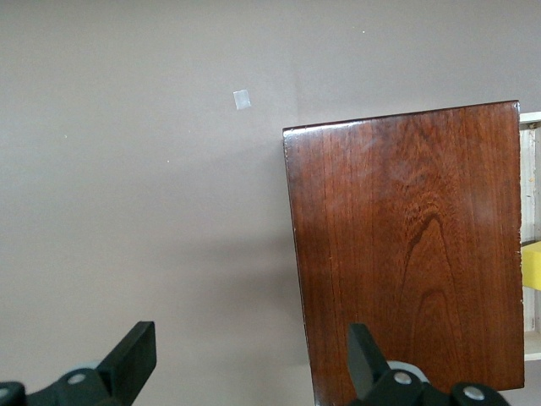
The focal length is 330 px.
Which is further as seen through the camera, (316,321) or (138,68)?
(138,68)

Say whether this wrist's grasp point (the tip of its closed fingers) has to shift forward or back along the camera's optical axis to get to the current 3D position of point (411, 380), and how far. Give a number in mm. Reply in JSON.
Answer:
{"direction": "back", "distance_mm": 63}

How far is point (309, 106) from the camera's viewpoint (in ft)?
1.81

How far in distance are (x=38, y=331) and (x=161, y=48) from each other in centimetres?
56.9

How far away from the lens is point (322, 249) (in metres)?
0.37

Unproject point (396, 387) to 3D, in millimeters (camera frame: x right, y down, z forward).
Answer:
(38, 55, 99)

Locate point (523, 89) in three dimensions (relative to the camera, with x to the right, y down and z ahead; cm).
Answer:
(41.9, -19.7, 54.3)

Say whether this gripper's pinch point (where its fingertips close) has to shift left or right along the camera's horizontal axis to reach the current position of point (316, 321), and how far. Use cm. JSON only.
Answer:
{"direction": "right", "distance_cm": 6.1}

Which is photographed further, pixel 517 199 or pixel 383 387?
pixel 517 199

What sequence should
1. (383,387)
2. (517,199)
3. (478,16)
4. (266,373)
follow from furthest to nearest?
(266,373) > (478,16) > (517,199) > (383,387)

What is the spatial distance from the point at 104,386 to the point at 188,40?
553 mm

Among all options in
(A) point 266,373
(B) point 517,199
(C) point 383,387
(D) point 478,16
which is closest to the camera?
(C) point 383,387

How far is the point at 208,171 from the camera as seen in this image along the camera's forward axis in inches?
22.43

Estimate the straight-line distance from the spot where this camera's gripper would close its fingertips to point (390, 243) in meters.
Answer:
0.25

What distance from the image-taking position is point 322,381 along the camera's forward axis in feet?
1.30

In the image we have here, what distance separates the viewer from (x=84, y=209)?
58.2cm

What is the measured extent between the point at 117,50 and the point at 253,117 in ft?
0.83

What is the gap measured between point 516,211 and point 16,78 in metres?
0.77

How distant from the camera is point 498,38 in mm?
533

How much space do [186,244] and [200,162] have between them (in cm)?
14.8

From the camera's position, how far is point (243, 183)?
572mm

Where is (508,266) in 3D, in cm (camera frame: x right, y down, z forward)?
(27.1, 6.9, 37.4)

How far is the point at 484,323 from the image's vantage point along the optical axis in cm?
38.4

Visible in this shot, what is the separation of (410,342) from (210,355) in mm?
383

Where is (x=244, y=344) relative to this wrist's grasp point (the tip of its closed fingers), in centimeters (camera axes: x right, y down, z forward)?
(-4.3, 19.7, 45.0)

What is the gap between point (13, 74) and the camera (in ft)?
1.81

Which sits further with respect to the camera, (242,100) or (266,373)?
(266,373)
